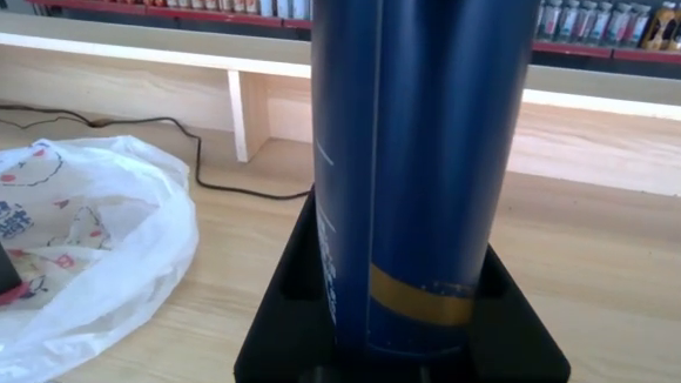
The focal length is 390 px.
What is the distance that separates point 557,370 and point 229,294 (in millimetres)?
349

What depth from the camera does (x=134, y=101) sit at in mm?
734

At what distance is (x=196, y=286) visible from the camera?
38.2 centimetres

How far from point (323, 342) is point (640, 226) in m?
0.575

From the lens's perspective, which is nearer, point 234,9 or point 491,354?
point 491,354

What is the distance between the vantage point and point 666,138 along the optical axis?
52.2 centimetres

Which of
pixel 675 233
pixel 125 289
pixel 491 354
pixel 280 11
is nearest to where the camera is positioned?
pixel 491 354

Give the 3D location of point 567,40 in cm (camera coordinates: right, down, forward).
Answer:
(102.5, -68.1, 169.3)

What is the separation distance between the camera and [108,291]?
294mm

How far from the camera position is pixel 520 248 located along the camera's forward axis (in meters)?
0.444

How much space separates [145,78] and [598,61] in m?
1.925

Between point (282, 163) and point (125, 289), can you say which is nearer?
point (125, 289)

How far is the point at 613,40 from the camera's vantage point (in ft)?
5.395

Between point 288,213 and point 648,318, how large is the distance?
1.323 ft

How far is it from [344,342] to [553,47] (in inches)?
78.21

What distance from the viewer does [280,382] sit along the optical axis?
0.064 metres

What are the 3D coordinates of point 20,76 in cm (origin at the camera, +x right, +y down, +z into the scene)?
(-63.1, -22.6, 77.0)

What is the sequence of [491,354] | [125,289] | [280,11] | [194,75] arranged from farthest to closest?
[280,11]
[194,75]
[125,289]
[491,354]

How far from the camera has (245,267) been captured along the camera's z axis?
0.404 m

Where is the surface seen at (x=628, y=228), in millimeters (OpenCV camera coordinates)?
(374, 48, 480)

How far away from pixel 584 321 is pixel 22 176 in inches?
23.49

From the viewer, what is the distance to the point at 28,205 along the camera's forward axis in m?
0.430

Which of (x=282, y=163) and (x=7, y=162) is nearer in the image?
(x=7, y=162)
